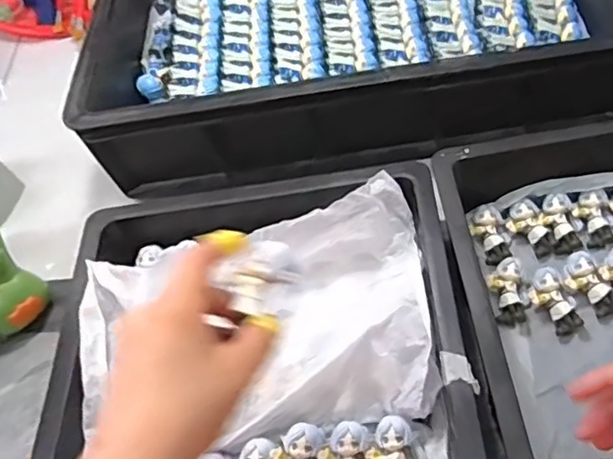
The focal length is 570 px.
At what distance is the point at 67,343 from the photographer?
481 mm

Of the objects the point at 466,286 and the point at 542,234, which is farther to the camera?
the point at 542,234

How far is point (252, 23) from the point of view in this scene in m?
0.762

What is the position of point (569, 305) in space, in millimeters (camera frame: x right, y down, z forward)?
(233, 67, 466)

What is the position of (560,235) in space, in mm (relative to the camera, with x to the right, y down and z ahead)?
(245, 6, 513)

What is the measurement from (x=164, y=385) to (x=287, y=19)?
1.931ft

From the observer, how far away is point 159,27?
796 mm

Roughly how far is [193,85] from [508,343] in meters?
0.470

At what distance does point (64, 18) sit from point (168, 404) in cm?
80.6

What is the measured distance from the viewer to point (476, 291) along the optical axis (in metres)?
0.424

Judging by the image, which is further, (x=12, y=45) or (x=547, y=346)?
(x=12, y=45)

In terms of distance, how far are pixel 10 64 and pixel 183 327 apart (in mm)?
748

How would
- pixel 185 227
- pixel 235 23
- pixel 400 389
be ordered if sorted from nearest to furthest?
pixel 400 389
pixel 185 227
pixel 235 23

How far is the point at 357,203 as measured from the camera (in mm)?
480

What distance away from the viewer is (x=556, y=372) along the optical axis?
0.446m

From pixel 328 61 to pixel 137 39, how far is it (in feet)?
0.812

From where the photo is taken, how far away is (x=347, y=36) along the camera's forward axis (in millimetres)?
706

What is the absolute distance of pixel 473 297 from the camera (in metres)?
0.421

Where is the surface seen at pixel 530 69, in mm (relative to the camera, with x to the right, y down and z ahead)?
(227, -162, 551)

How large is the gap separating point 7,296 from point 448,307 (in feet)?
1.345

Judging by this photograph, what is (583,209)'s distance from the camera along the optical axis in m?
0.516

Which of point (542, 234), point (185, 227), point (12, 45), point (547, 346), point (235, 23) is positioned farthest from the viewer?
point (12, 45)

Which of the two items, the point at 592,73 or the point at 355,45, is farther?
the point at 355,45
